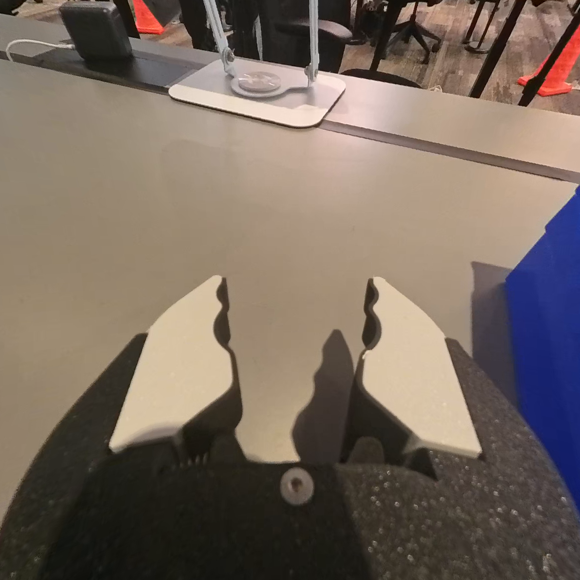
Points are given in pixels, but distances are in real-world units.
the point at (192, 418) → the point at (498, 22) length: 5036 mm.
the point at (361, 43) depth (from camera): 2785 mm.
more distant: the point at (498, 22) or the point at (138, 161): The point at (498, 22).
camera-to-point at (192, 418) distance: 64 mm.
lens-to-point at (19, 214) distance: 258 mm.
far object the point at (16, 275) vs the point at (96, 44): The point at (96, 44).
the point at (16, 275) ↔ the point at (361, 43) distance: 3672 mm.
